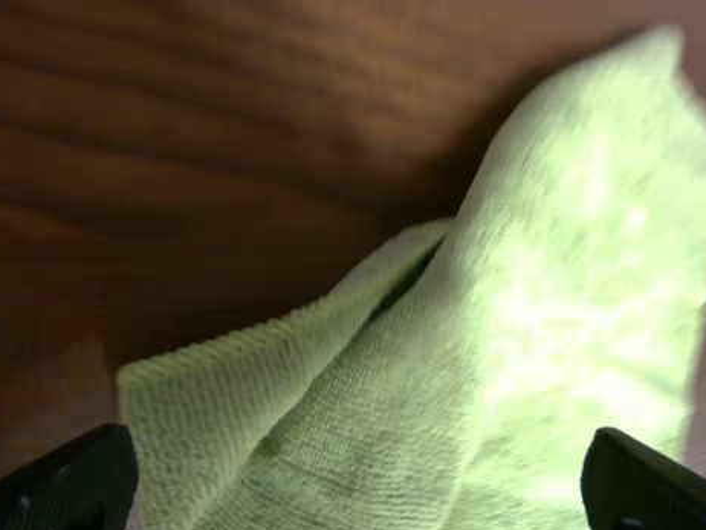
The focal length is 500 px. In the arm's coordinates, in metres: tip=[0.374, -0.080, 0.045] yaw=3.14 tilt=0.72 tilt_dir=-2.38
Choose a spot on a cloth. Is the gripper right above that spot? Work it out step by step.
Cloth: at (376, 422)
Going straight down, the gripper lands at: (279, 413)
Gap right in the image ~ 0.034 m
Gap up in the image ~ -0.008 m
Image right, in the arm's axes = (cos(yaw), sin(yaw)) = (cos(3.14), sin(3.14)) = (-1.000, 0.002)
Image up, in the arm's axes = (-sin(yaw), cos(yaw)) = (-0.002, -1.000)
Move = gap right * image right + gap up * image up = 0.034 * (-1.000, 0.002) + (-0.008) * (-0.002, -1.000) = (-0.034, 0.008) m
Target = tip + move = (0.374, -0.080) + (-0.034, 0.008) = (0.340, -0.072) m
Distance to move = sqrt((-0.034)**2 + 0.008**2) = 0.035 m
Lined up (within 0.02 m)? 0.035 >= 0.02, so no
